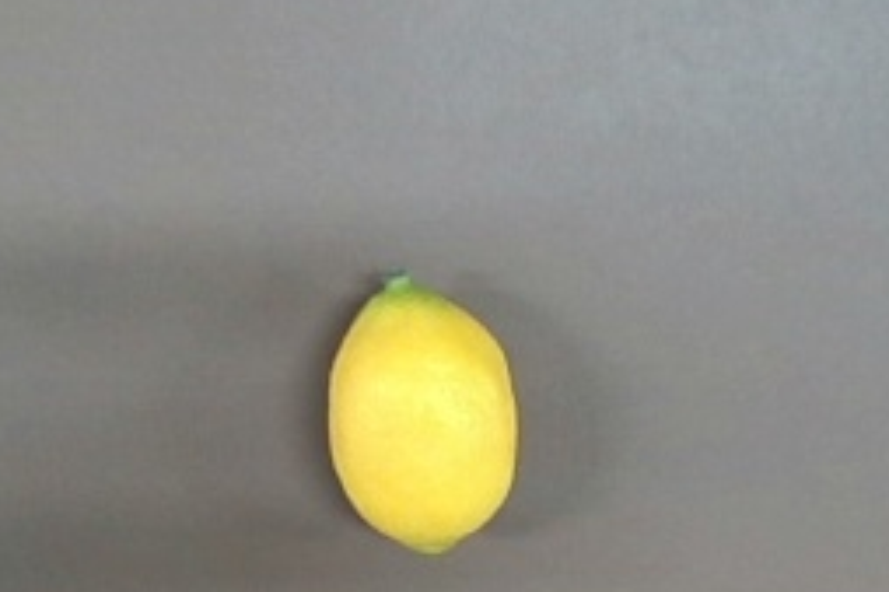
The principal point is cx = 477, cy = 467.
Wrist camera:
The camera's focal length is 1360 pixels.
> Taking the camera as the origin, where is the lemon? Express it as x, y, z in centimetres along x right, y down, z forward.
[-1.8, -1.6, 42.2]
